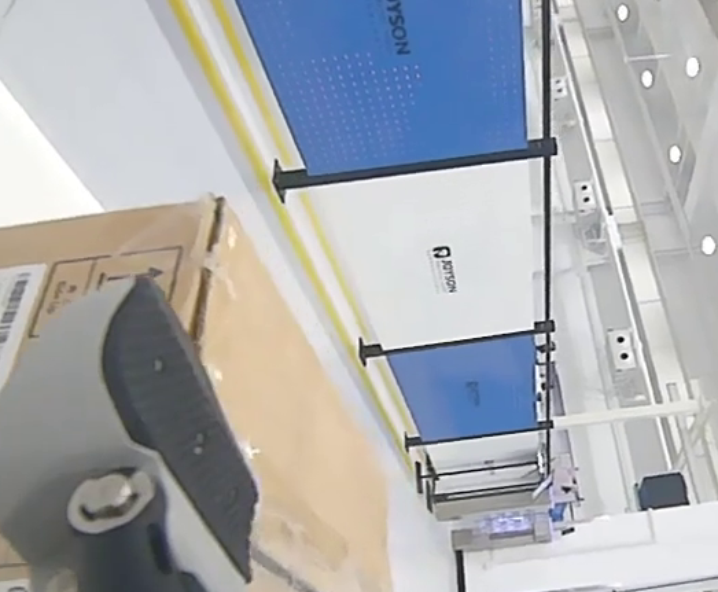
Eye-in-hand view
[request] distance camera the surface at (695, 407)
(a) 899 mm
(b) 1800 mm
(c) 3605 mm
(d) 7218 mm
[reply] d
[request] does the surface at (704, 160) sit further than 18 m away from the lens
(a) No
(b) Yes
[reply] a
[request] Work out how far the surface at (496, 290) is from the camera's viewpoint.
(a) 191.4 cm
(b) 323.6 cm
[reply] b
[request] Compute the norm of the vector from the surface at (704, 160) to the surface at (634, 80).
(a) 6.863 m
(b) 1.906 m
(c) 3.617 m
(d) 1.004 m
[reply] b
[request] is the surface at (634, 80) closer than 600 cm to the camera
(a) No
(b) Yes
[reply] a
